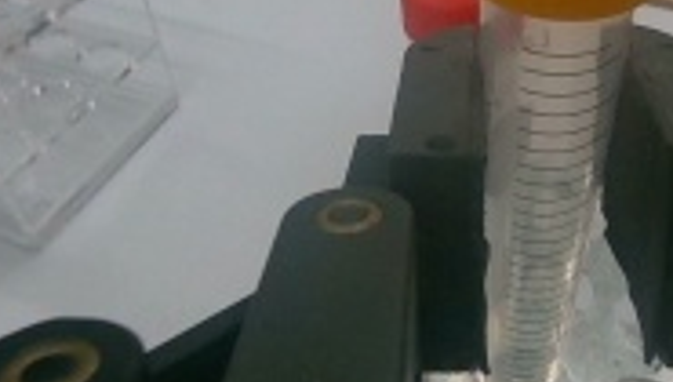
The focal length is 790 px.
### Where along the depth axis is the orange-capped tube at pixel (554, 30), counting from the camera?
66 millimetres

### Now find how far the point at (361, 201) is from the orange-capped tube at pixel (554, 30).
23 millimetres

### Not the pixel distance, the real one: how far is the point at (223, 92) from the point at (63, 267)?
95 millimetres

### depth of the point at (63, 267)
285 millimetres

